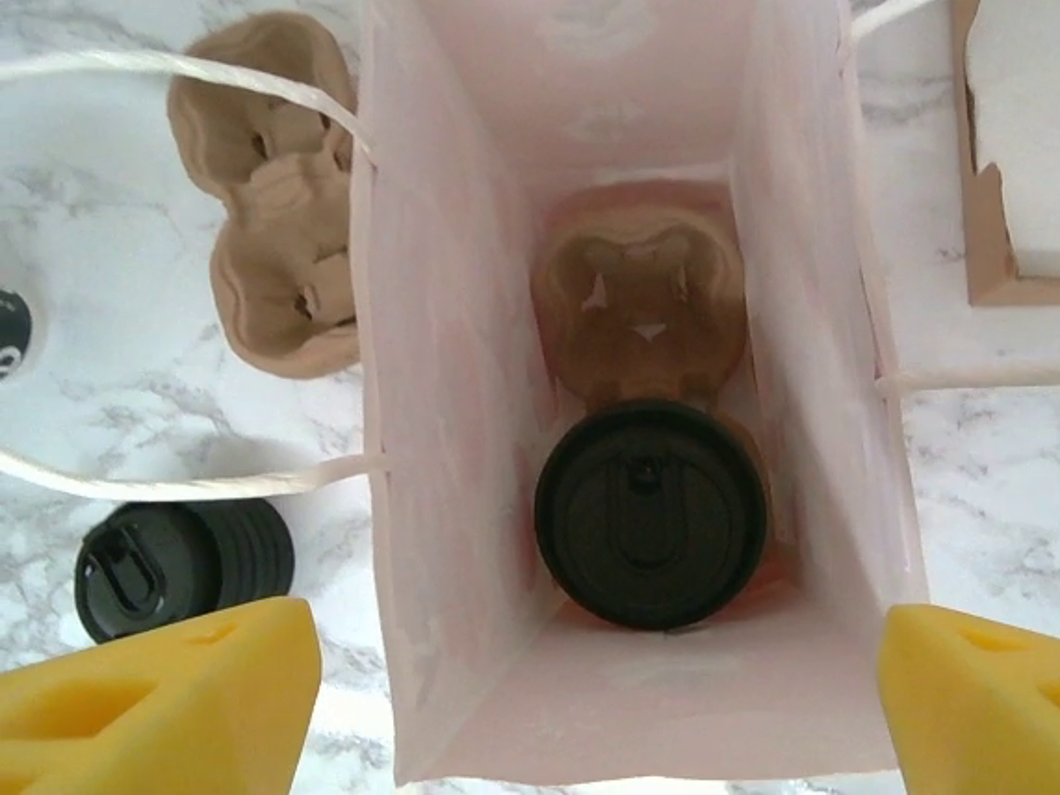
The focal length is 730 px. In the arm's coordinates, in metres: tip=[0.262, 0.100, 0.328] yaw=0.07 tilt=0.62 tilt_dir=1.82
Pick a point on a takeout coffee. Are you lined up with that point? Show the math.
Takeout coffee: pixel (650, 513)
Going straight down, the gripper lands at: (662, 540)
Error right in the image ≈ -0.004 m
Error up in the image ≈ 0.010 m
Image right, in the arm's axes = (cos(yaw), sin(yaw)) = (cos(0.07), sin(0.07)) = (0.998, 0.070)
Image up, in the arm's axes = (-sin(yaw), cos(yaw)) = (-0.070, 0.998)
Move = error right × image right + error up × image up = -0.004 × (0.998, 0.070) + 0.010 × (-0.070, 0.998) = (-0.005, 0.010) m
Goal = tip + move = (0.262, 0.100) + (-0.005, 0.010) = (0.257, 0.110) m
Length of the move = √((-0.005)² + 0.010²) = 0.011 m
Lined up (within 0.02 m)? 0.011 < 0.02, so yes
